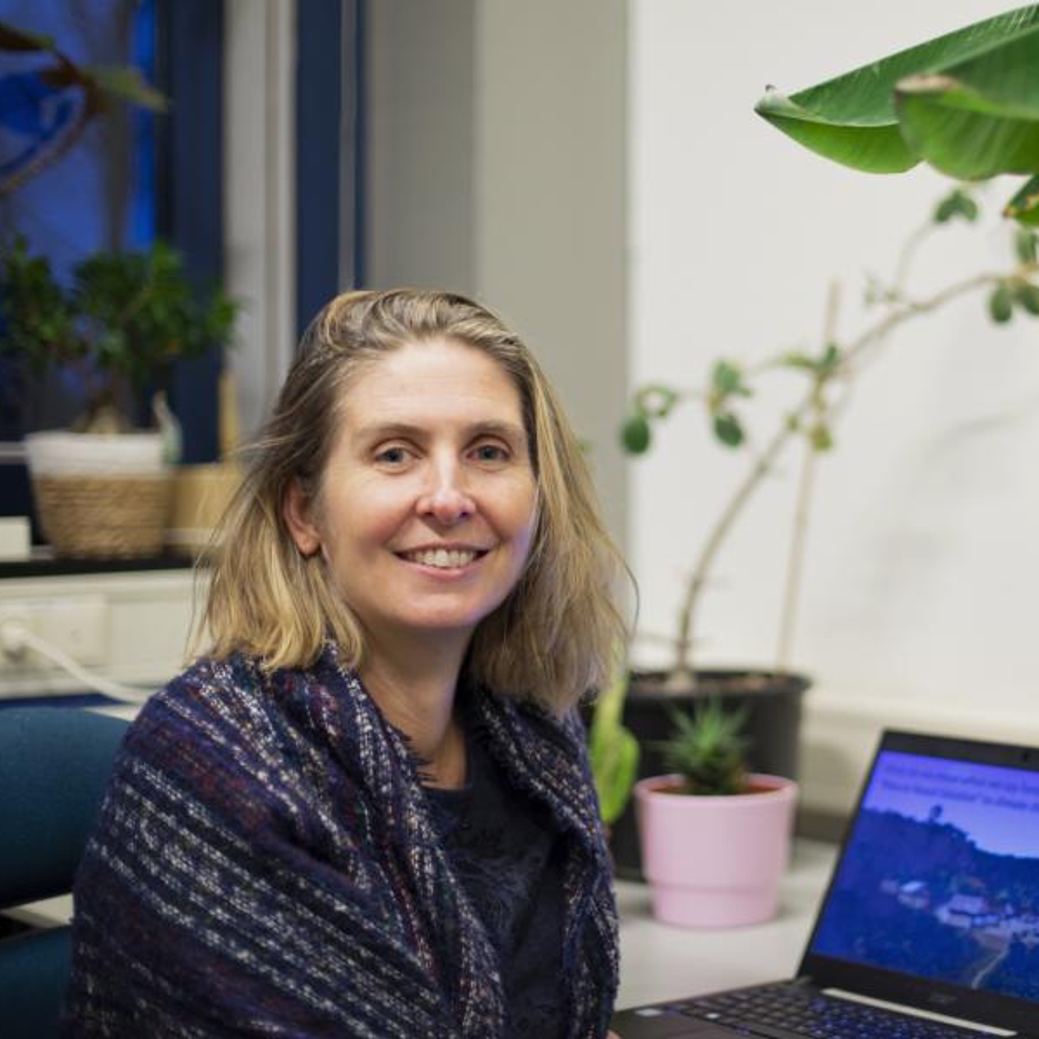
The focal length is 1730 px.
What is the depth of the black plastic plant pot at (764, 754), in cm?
168.2
